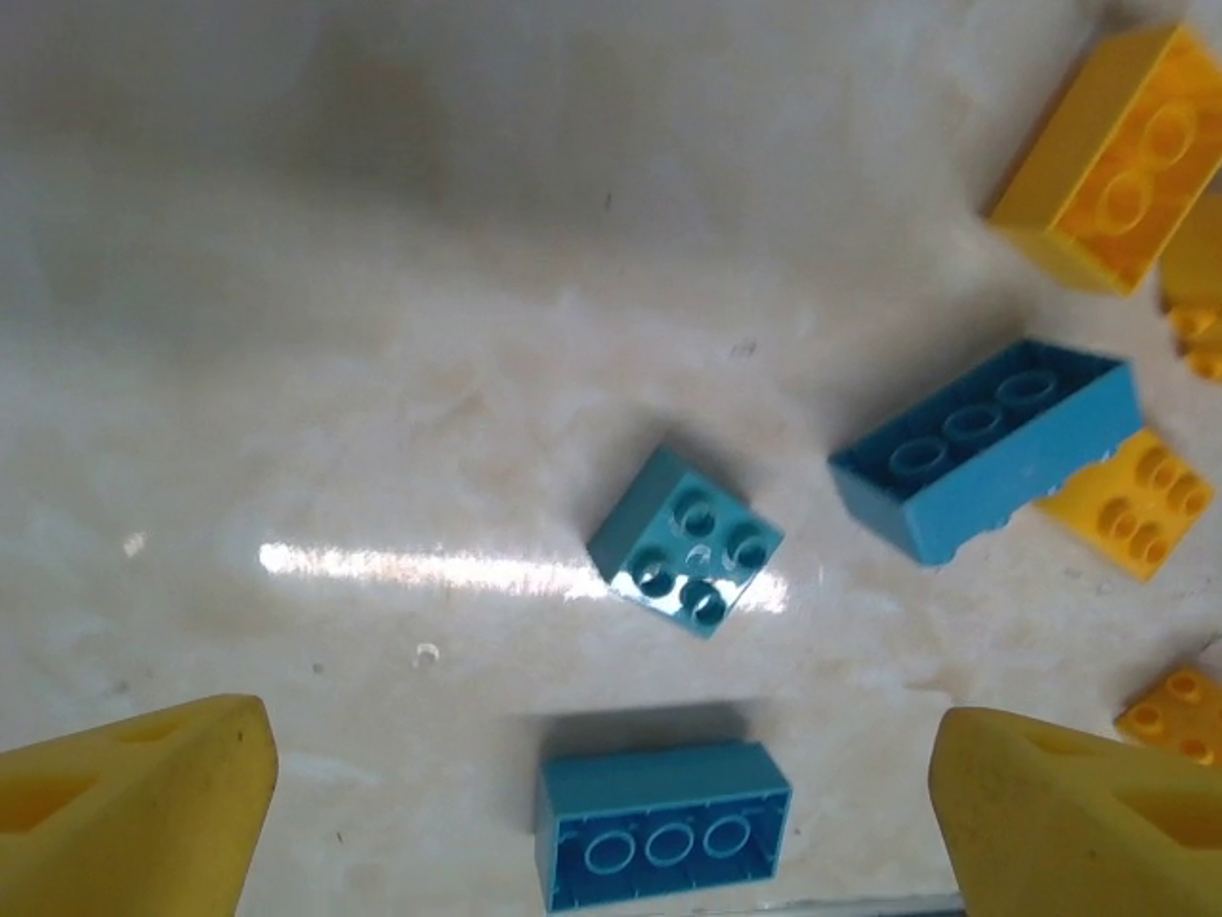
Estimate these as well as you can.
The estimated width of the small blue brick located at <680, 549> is 0.035 metres.
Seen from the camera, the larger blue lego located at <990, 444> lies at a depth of 0.176 metres.
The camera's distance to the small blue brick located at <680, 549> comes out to 0.169 metres.
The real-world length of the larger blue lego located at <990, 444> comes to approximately 0.068 metres.
